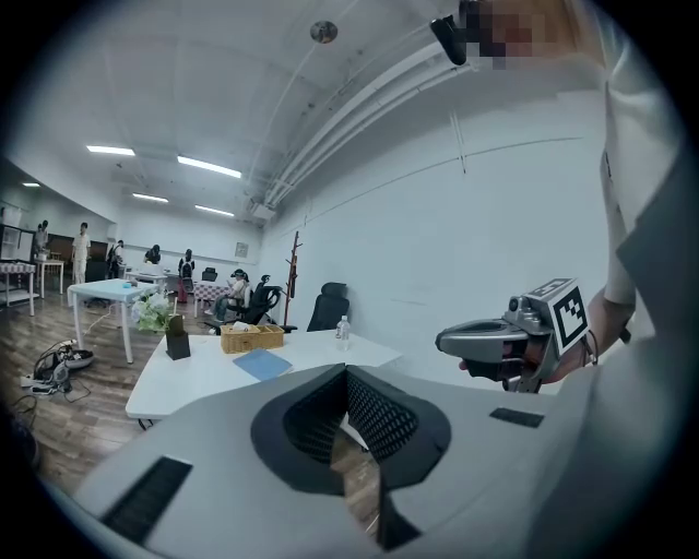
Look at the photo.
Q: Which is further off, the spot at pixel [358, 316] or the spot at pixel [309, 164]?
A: The spot at pixel [309, 164]
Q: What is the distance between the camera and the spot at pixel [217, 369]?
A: Approx. 0.45 m
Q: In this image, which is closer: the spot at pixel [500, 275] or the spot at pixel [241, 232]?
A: The spot at pixel [500, 275]
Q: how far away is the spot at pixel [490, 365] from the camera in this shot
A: Approx. 0.14 m
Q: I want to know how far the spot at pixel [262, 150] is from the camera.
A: Approx. 2.46 m
